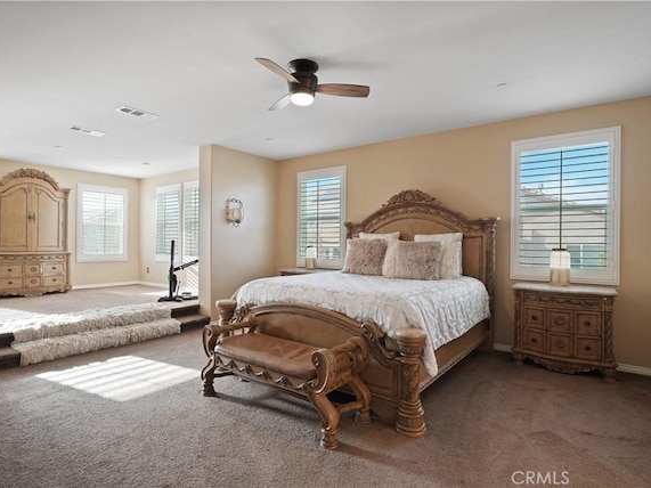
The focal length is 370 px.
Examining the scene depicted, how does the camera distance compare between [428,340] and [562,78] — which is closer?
[428,340]

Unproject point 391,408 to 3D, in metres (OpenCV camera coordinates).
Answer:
(0.46, 1.14, 2.57)

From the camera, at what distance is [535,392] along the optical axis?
318 cm

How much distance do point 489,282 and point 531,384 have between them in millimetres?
1298

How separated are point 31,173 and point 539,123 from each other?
321 inches

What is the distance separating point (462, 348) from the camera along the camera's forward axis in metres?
3.59

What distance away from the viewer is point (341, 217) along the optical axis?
584cm

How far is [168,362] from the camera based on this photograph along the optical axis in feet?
12.8

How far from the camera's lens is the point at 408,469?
208 cm

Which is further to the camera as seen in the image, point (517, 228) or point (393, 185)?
point (393, 185)

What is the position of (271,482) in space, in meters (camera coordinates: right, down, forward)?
(-0.28, 1.25, 1.94)

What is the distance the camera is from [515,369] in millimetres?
3754

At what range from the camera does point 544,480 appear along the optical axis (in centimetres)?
200

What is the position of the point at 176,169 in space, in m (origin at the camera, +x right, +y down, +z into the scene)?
(-3.11, -1.55, 7.68)

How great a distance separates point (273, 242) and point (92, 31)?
4373 mm

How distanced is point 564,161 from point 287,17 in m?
3.35

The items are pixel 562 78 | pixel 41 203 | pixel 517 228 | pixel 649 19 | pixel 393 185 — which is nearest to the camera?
pixel 649 19

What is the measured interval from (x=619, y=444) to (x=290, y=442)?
2.09 metres

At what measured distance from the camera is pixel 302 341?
3052 mm

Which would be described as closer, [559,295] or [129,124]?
[559,295]

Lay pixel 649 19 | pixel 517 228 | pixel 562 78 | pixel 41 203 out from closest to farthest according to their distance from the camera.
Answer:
1. pixel 649 19
2. pixel 562 78
3. pixel 517 228
4. pixel 41 203

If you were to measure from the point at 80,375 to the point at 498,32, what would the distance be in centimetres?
454

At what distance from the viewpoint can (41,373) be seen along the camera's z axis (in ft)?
11.6
